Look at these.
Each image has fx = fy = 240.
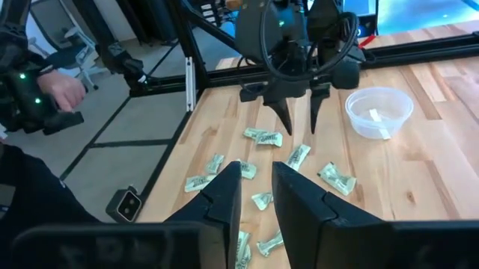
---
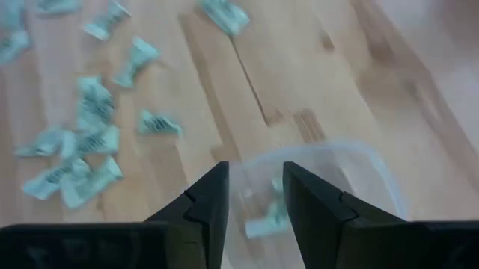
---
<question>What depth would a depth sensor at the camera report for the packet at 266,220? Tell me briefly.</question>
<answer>Depth: 20.4 cm.</answer>
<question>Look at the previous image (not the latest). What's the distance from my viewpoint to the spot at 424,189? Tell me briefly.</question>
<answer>Looks like 35.0 cm.</answer>
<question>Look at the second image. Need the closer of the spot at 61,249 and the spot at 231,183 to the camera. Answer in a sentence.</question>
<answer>The spot at 61,249 is the nearer one.</answer>
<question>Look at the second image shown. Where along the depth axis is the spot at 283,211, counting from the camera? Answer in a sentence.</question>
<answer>The depth is 20.0 cm.</answer>
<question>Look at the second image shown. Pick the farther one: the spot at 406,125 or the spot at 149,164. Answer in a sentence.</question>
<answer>The spot at 149,164 is further.</answer>
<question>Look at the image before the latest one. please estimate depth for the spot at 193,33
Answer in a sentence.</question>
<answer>The depth is 64.8 cm.</answer>
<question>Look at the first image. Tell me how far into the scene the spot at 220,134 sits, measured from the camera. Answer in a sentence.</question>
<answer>It's about 56.2 cm away.</answer>
